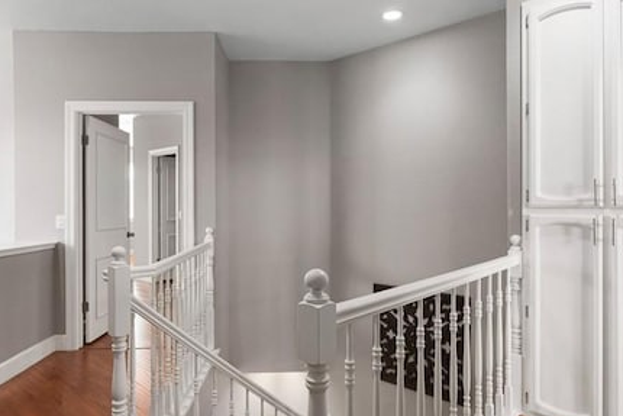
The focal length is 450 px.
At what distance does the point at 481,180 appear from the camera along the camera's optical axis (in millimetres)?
3637

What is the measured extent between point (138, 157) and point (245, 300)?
13.1 ft

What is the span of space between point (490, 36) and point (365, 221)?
1967mm

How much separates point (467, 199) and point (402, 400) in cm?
247

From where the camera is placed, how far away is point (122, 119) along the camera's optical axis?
7764 millimetres

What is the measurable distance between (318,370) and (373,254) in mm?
3321

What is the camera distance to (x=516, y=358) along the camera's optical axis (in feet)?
8.35

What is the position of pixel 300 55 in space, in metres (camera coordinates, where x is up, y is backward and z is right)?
(1.56, -4.58, -0.12)

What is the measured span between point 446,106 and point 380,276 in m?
1.70

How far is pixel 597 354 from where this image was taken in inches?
90.1

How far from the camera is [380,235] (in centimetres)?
441

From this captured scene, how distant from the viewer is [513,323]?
2561mm

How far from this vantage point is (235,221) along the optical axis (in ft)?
15.3

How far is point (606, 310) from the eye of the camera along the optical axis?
2.29 meters

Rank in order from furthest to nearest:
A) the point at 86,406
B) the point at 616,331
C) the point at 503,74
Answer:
1. the point at 503,74
2. the point at 86,406
3. the point at 616,331

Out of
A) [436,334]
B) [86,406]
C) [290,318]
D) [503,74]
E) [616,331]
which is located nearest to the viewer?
[436,334]

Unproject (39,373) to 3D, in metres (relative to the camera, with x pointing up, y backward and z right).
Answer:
(-1.20, -3.19, -1.98)

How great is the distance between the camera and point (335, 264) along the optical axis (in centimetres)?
482

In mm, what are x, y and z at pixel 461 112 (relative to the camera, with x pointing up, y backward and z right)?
(796, -3753, 1244)

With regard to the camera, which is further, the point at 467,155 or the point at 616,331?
the point at 467,155

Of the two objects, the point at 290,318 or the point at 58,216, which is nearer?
the point at 58,216

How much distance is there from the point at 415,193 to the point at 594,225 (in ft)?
6.18
